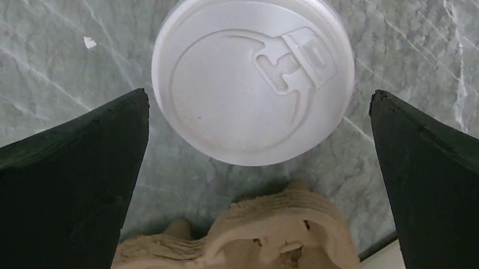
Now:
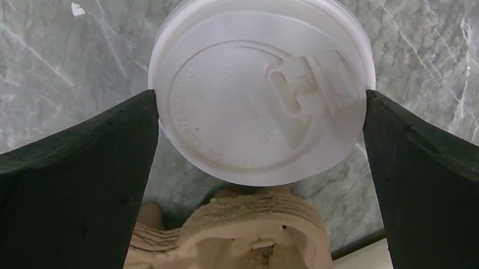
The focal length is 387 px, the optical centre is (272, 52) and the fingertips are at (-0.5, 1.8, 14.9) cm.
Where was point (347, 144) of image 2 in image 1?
[335, 115]
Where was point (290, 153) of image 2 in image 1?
[286, 130]
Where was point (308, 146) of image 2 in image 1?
[300, 121]
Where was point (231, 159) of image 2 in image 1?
[234, 143]
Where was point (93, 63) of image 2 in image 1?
[109, 89]
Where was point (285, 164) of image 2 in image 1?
[283, 141]
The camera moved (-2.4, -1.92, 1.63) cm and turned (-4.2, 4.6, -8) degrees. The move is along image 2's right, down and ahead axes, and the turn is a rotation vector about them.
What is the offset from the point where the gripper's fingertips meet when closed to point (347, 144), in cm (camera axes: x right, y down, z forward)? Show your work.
Match in image 1: (335, 115)
Lens distortion: small
Corrected for the turn = (335, 115) rotated by (4.2, -4.6, 8) degrees = (296, 92)
Shift in y = 92 − 144 = -52 px
Pixels from centre = 92 − 52 = 40 px
Depth = (focal length × move down − pixels from centre × move ahead) ÷ shift = (387 × (-1.92) − 40 × 1.63) ÷ (-52) = (-743.04 − 65.2) ÷ (-52) = -808.24 ÷ (-52) = 15.5 cm
Right of the camera = (x − centre x) × depth ÷ focal length = (347 − 272) × 15.5 ÷ 387 = 3.0 cm
Down from the camera = (y − centre y) × depth ÷ focal length = (144 − 52) × 15.5 ÷ 387 = 3.7 cm
From the fingertips = (right, down, depth) − fingertips = (3.0, 3.7, 15.5) − (-0.5, 1.8, 14.9) = (3.5, 1.9, 0.6) cm
Between the fingers? maybe
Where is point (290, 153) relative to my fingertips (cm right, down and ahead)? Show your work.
Match in image 1: (286, 130)
Lens distortion: small
Corrected for the turn = (286, 130) rotated by (4.2, -4.6, 8) degrees = (246, 100)
Shift in y = 100 − 153 = -53 px
Pixels from centre = 100 − 52 = 48 px
Depth = (focal length × move down − pixels from centre × move ahead) ÷ shift = (387 × (-1.92) − 48 × 1.63) ÷ (-53) = (-743.04 − 78.24) ÷ (-53) = -821.28 ÷ (-53) = 15.5 cm
Right of the camera = (x − centre x) × depth ÷ focal length = (290 − 272) × 15.5 ÷ 387 = 0.7 cm
Down from the camera = (y − centre y) × depth ÷ focal length = (153 − 52) × 15.5 ÷ 387 = 4.0 cm
From the fingertips = (right, down, depth) − fingertips = (0.7, 4.0, 15.5) − (-0.5, 1.8, 14.9) = (1.2, 2.2, 0.6) cm
Between the fingers? no
